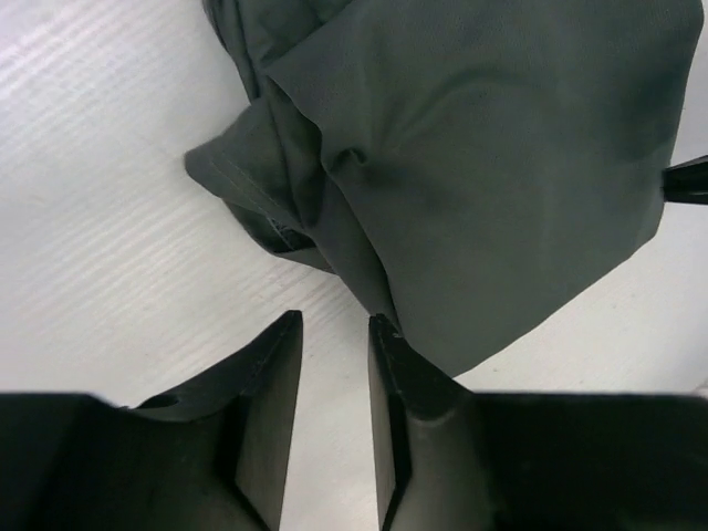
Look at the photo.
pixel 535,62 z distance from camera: 176 millimetres
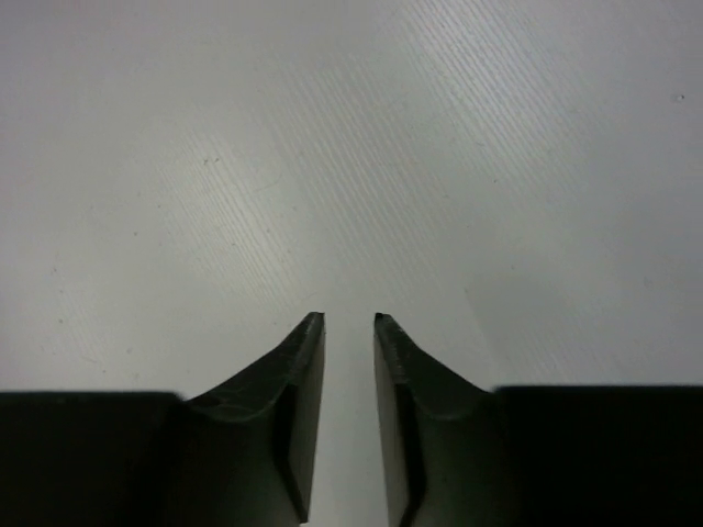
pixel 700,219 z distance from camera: 194 millimetres
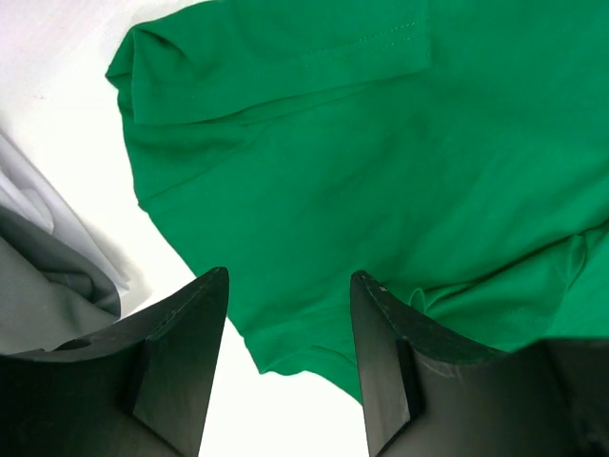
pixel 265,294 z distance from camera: 259 millimetres
